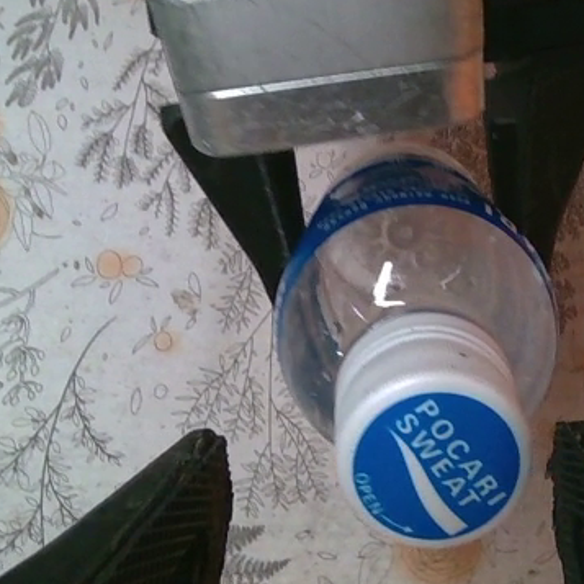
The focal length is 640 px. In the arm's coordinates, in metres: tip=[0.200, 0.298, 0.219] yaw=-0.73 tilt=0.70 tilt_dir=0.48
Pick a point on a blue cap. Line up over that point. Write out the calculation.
Blue cap: at (439, 476)
Going straight down, the gripper lands at: (392, 456)
Gap right in the image: about 0.006 m
Gap up in the image: about -0.002 m
Image right, in the arm's axes = (cos(yaw), sin(yaw)) = (cos(-0.73), sin(-0.73)) = (0.745, -0.667)
Image up, in the arm's axes = (-sin(yaw), cos(yaw)) = (0.667, 0.745)
Move = gap right * image right + gap up * image up = 0.006 * (0.745, -0.667) + (-0.002) * (0.667, 0.745) = (0.003, -0.005) m
Goal = tip + move = (0.200, 0.298) + (0.003, -0.005) = (0.203, 0.293) m
Distance to move = sqrt(0.003^2 + (-0.005)^2) = 0.006 m
Lined up before moving (within 0.02 m)? 0.006 < 0.02, so yes
